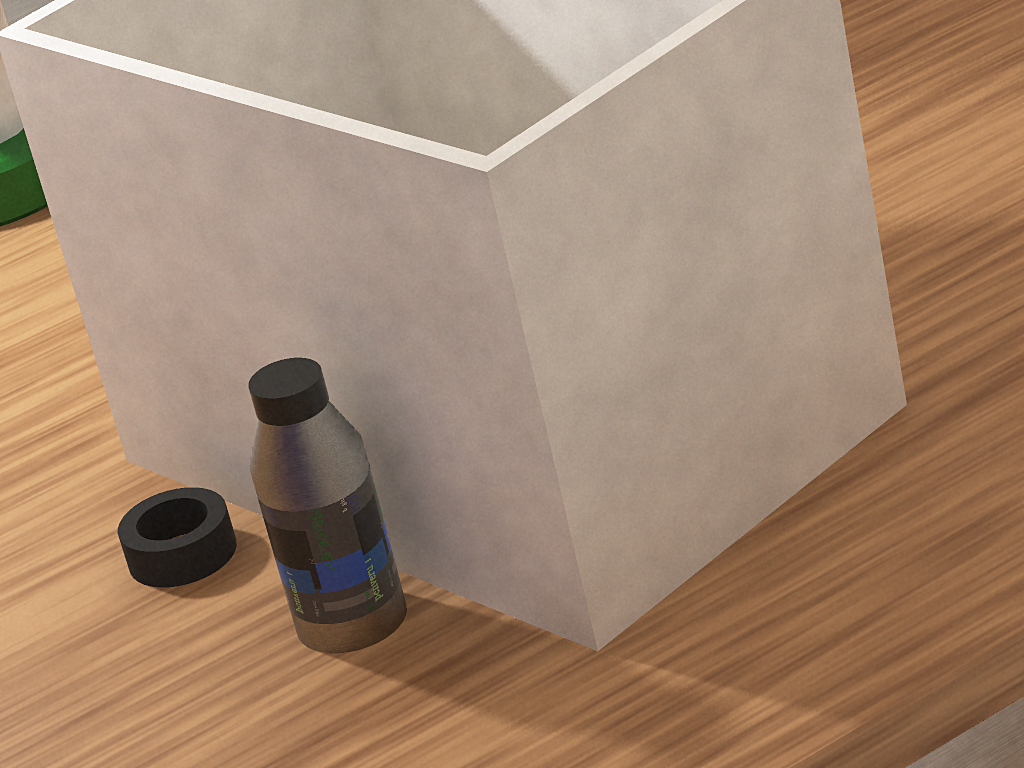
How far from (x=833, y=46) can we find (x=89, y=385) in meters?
0.440

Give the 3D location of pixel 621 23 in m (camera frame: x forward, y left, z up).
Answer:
(1.440, -0.047, 0.155)

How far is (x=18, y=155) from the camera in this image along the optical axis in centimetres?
176.2

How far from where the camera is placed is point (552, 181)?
4.119 ft

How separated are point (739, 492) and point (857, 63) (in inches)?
16.57

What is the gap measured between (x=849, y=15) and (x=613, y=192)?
53.8cm

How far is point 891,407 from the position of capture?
56.77 inches

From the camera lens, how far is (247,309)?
1.398 m

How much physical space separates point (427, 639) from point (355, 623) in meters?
0.030

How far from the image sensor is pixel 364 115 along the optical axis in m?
1.583

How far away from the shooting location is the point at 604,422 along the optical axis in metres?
1.310

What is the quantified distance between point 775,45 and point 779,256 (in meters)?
0.089

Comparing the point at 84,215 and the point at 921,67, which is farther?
the point at 921,67

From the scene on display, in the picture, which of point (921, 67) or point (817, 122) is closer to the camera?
point (817, 122)

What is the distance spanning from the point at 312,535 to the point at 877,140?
1.466 ft

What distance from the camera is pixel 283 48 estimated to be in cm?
153.7

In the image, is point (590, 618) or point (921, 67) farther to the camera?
point (921, 67)

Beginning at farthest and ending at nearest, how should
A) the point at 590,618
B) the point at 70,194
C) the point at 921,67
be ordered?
the point at 921,67
the point at 70,194
the point at 590,618

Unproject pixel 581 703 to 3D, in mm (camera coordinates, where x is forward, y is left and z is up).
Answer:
(1313, -27, -125)

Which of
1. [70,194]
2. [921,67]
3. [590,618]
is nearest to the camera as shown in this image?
[590,618]

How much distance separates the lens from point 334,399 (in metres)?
1.385

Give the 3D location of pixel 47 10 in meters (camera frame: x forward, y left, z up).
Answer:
(1.440, 0.199, 0.160)

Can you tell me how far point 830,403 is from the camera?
1.411m
